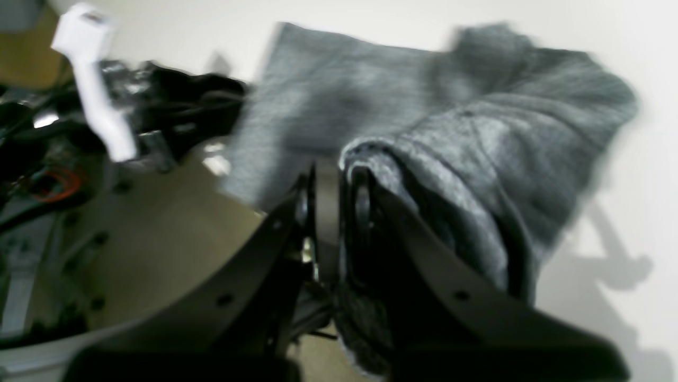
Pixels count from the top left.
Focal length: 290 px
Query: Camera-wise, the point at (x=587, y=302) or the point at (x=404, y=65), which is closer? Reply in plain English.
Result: It looks like the point at (x=587, y=302) is nearer.
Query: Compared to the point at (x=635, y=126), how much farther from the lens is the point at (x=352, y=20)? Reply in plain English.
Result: Around 3.3 in deeper.
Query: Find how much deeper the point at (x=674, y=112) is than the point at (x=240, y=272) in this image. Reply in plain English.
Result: The point at (x=674, y=112) sits 4.4 in further back.
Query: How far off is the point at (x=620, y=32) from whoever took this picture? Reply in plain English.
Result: About 7.6 in.
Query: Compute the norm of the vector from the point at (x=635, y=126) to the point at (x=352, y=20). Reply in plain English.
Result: They're about 9.1 in apart.
